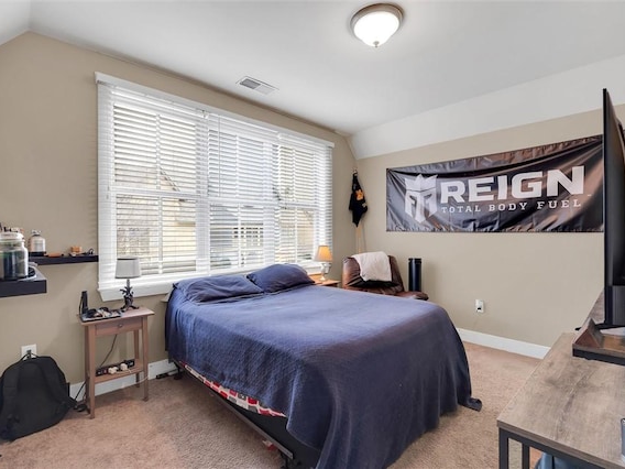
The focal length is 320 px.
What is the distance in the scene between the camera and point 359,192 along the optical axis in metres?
4.82

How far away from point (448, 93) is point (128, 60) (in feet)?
9.99

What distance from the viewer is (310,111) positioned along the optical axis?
3904 millimetres

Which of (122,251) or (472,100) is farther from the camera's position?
(472,100)

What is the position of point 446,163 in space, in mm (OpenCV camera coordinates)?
(1620, -863, 3960)

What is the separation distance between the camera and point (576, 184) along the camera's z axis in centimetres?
313

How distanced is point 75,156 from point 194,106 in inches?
45.3

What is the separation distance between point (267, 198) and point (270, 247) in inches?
22.9

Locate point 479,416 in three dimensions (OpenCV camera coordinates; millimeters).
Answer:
(1148, 1256, 2254)

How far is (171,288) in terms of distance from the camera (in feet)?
9.59

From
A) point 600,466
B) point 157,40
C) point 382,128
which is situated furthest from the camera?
point 382,128

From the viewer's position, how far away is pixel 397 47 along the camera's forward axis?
2573mm

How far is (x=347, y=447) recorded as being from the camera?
147 cm

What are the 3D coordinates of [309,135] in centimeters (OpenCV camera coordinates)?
(-4, -130, 427)

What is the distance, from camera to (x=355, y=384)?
159 centimetres

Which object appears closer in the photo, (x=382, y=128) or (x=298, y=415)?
(x=298, y=415)

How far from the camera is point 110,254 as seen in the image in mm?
2659

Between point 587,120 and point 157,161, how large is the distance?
401 centimetres

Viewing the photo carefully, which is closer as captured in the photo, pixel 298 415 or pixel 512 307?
pixel 298 415

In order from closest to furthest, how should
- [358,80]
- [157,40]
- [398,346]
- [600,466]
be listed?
[600,466], [398,346], [157,40], [358,80]

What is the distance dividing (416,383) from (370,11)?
236 cm

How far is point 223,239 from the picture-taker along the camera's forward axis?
11.3ft

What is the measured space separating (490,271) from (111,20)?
4159mm
